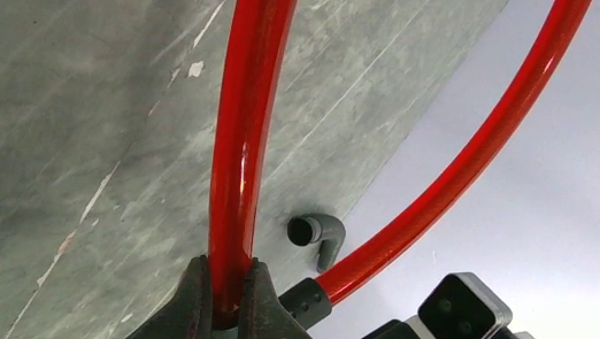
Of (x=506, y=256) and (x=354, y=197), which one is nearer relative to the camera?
(x=354, y=197)

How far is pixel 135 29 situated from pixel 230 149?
4.1cm

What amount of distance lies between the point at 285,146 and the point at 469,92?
55.9 centimetres

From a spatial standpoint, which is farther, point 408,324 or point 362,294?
point 362,294

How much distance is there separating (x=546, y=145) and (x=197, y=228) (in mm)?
639

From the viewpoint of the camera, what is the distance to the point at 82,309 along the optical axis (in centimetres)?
19.1

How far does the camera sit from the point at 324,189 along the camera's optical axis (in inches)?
17.85

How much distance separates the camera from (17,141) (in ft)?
0.365

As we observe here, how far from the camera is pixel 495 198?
74.4cm

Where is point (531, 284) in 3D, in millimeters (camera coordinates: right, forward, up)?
(326, 719, -164)

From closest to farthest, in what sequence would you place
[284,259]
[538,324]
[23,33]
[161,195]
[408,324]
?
1. [23,33]
2. [161,195]
3. [408,324]
4. [284,259]
5. [538,324]

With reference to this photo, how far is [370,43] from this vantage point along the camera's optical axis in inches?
11.82

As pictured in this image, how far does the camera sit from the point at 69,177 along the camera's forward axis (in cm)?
13.5

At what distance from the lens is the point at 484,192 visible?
2.456ft

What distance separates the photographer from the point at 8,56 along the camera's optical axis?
0.097 metres

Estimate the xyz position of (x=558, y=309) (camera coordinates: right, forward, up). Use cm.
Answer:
(35.9, 70.8, -19.7)

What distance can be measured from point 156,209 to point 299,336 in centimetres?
12.3

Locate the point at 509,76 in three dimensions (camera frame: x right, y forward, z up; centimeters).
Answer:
(30.2, 76.1, 13.3)

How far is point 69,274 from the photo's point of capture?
0.166m

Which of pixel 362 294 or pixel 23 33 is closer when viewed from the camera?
pixel 23 33

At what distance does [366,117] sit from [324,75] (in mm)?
157

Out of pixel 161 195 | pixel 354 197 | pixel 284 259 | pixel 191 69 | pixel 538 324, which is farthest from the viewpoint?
pixel 538 324

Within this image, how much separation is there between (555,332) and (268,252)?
50.3 cm
